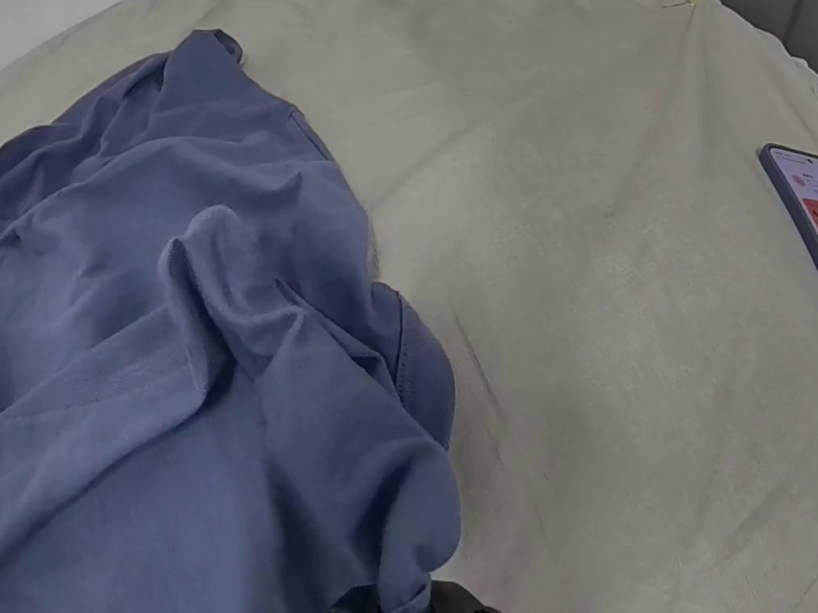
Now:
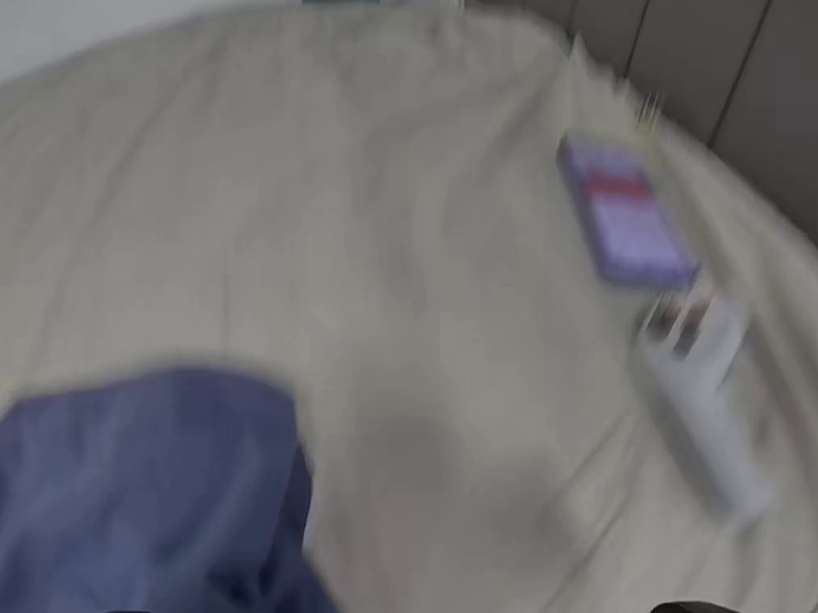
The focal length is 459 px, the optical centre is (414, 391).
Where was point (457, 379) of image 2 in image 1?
out of view
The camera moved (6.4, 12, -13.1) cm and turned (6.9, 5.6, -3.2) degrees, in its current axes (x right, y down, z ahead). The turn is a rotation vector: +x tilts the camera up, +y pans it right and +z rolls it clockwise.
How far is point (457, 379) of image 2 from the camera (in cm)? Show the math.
Match in image 1: out of view, so can't triangulate
Estimated depth ≈ 23.7 cm
